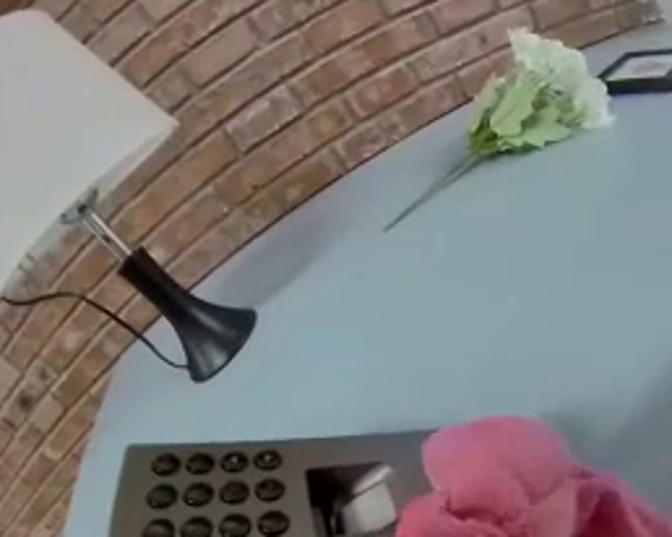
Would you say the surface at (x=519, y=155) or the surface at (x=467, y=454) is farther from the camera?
The surface at (x=519, y=155) sits farther back.
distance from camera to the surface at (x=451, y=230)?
Its depth is about 335 mm.
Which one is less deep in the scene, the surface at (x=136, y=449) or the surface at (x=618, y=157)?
Looks like the surface at (x=136, y=449).
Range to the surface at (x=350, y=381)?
The camera is 263 mm from the surface at (x=350, y=381).
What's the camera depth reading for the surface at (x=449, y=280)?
It's roughly 281 mm from the lens.
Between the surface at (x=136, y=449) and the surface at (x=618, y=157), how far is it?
I'd say 373 mm.
